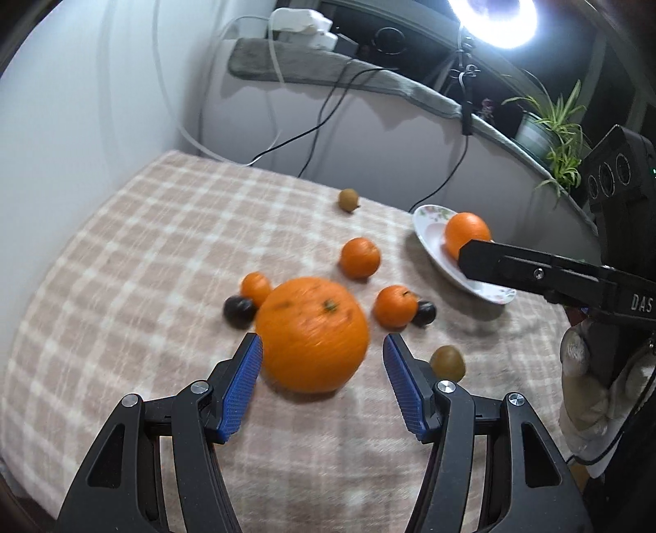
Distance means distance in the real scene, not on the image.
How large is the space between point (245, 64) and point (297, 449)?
1.706 ft

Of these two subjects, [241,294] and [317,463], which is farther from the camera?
[241,294]

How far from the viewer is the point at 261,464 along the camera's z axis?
0.116 metres

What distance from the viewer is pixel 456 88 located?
34.9cm

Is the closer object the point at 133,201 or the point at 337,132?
the point at 133,201

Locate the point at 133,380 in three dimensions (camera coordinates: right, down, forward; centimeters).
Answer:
(-12.7, 7.2, 12.1)

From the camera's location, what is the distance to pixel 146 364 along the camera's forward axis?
5.21 inches

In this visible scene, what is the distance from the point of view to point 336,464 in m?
0.127

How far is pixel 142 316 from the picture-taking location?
152 millimetres

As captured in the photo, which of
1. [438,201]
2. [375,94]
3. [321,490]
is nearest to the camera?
[321,490]

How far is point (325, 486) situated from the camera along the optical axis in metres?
0.115

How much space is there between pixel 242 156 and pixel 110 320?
425 mm

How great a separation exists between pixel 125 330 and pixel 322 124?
17.45 inches

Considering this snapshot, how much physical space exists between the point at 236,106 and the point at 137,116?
0.219 m

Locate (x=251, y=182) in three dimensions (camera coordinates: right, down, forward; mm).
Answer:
(-94, -119, 306)

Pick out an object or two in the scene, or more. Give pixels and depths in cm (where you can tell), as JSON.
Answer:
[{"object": "checked cloth", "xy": [144, 246], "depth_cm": 19.4}, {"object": "power strip", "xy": [303, 24]}, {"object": "ring lamp", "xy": [492, 16]}, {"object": "potted plant", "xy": [549, 126]}, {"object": "big orange", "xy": [313, 334], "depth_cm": 13.0}]

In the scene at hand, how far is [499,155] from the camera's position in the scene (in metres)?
0.402

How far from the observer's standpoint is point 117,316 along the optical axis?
0.471 feet
